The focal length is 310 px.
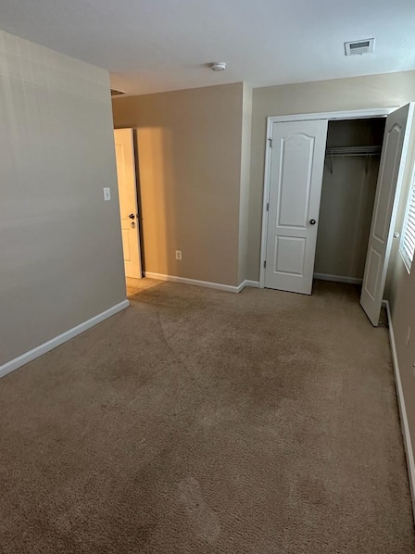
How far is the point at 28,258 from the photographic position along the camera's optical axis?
2.52 metres

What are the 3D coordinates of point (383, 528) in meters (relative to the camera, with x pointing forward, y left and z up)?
(1.42, -0.77, -1.10)

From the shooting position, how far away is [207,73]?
3029 mm

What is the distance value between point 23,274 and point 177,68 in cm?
231

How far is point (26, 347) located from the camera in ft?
8.61

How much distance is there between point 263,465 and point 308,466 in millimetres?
243

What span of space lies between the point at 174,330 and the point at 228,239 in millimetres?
1396

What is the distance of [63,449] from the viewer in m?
1.83

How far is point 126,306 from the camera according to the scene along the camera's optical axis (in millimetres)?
3658

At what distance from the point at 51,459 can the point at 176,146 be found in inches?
133

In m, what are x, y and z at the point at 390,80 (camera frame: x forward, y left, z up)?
(3.02, -1.83, 1.98)

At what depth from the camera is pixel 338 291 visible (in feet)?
13.5

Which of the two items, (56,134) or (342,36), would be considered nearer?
(342,36)

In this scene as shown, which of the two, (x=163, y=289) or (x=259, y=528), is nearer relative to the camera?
(x=259, y=528)

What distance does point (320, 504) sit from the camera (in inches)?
59.7

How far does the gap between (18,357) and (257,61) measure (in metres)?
3.25

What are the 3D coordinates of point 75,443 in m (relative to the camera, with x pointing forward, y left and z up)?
(1.87, 0.77, -0.97)

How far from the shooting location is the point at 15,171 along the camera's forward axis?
91.3 inches

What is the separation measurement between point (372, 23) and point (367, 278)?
7.92 ft

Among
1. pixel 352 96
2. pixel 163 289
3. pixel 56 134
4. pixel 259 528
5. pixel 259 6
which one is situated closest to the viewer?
pixel 259 528

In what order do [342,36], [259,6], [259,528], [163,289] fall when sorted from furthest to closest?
1. [163,289]
2. [342,36]
3. [259,6]
4. [259,528]

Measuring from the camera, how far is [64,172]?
106 inches

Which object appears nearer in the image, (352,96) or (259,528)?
(259,528)
